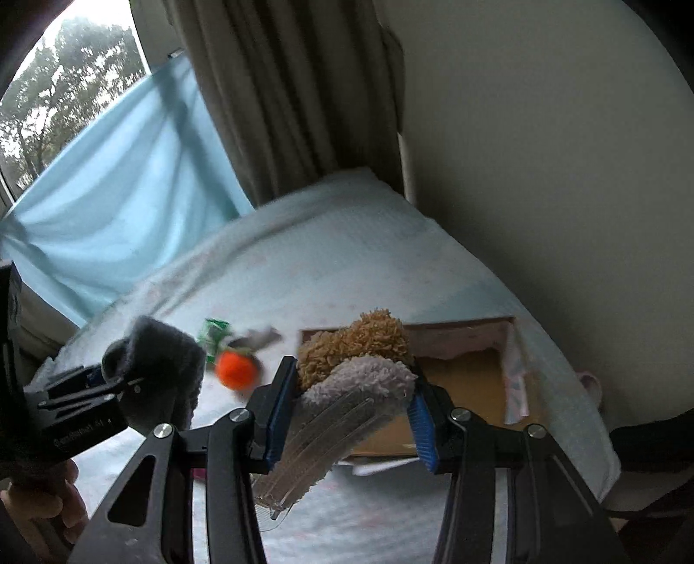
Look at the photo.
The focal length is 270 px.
Q: How far back from the lens is the point at (273, 282)?
A: 56.7cm
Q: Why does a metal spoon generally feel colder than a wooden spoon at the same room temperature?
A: Metal conducts heat away from the hand more quickly than wood does.
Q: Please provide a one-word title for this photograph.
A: Robotics
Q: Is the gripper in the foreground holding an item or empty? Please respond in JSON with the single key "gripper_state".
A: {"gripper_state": "holding an item"}
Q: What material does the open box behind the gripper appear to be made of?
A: The box appears to be made of cardboard.
